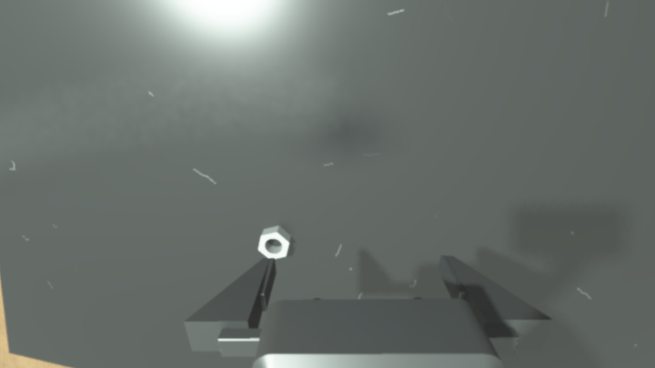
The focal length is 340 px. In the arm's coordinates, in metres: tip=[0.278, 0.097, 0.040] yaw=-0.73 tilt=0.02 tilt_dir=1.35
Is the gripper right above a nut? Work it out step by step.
Nut: at (270, 248)
Going straight down, the gripper lands at: (348, 179)
Gap right in the picture: about -0.073 m
Gap up in the picture: about -0.065 m
Picture right, in the arm's axes = (cos(yaw), sin(yaw)) = (cos(-0.73), sin(-0.73)) = (0.745, -0.667)
Picture up, in the arm's axes = (-sin(yaw), cos(yaw)) = (0.667, 0.745)
Move = gap right * picture right + gap up * picture up = -0.073 * (0.745, -0.667) + (-0.065) * (0.667, 0.745) = (-0.098, 0.000) m
Target = tip + move = (0.278, 0.097) + (-0.098, 0.000) = (0.180, 0.097) m
Length of the move = sqrt((-0.098)^2 + 0.000^2) = 0.098 m
Lined up (within 0.02 m)? 0.098 >= 0.02, so no
